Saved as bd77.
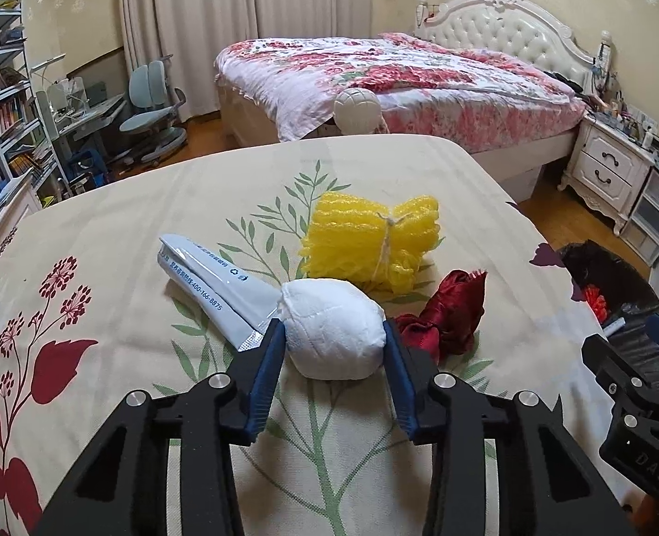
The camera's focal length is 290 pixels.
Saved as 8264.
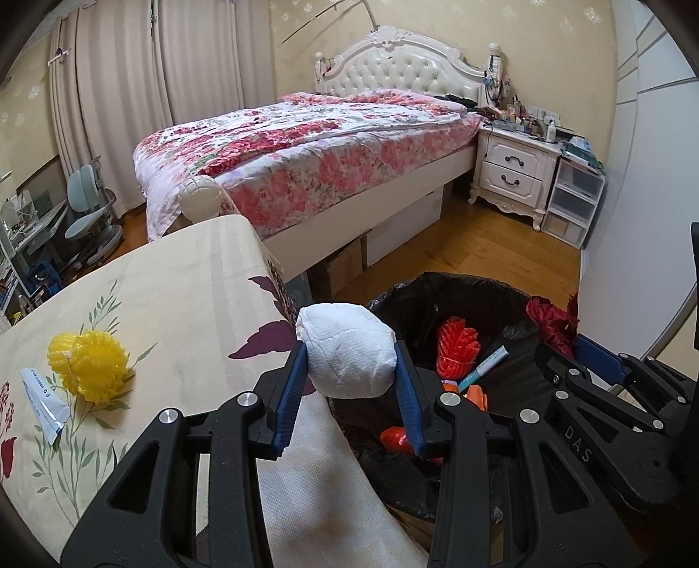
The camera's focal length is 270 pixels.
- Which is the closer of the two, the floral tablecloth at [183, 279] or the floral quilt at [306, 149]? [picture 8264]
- the floral tablecloth
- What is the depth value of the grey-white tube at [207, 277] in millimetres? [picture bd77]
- 148mm
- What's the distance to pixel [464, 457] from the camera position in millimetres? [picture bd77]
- 49mm
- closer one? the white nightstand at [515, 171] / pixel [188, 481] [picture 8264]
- pixel [188, 481]
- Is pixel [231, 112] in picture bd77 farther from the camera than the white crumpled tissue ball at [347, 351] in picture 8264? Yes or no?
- yes
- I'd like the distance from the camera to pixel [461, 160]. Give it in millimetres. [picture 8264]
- 1348mm
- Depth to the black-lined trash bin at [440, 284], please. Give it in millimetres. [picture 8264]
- 306mm
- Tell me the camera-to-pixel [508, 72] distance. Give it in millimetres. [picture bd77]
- 966mm
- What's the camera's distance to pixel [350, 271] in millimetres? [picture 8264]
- 1088mm
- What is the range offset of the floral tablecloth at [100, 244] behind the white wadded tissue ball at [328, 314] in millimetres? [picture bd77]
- 93mm
